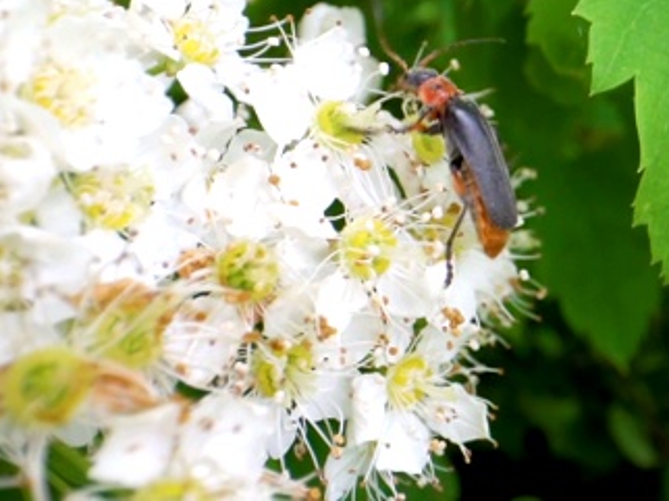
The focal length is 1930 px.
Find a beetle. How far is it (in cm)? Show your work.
Position in the image: (464, 154)
Endpoints: (383, 38), (503, 248)
Apparent size = √((503 - 383)² + (248 - 38)²) = 242 px
Physical size ≈ 1.5 cm
Distance = focal length · physical size / apparent size = 1930 · 1.5 / 242 = 12.0 cm
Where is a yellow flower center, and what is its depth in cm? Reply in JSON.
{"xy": [46, 387], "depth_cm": 9.7}
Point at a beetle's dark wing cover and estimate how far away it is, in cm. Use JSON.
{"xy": [480, 159], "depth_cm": 12.1}
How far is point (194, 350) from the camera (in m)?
0.106
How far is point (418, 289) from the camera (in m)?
0.120
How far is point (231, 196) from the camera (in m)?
0.112
